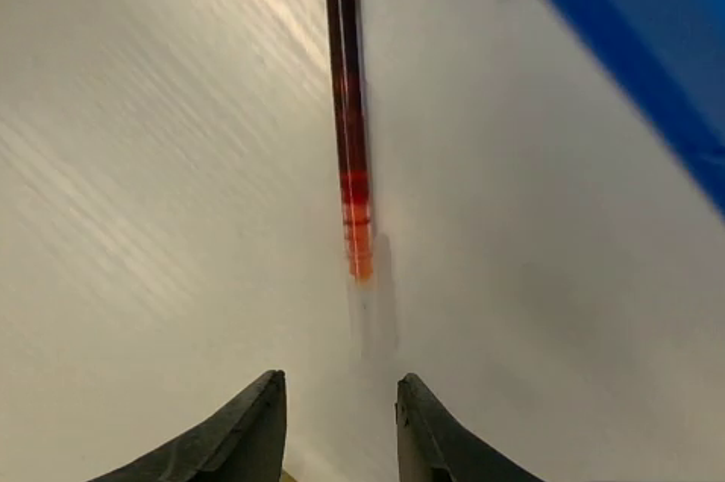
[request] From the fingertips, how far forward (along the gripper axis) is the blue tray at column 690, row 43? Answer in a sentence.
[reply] Measured along the approach axis, the fingertips are short of the blue tray by 2.4 in.
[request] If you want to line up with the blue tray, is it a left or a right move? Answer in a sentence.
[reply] The blue tray lies to the gripper's right.
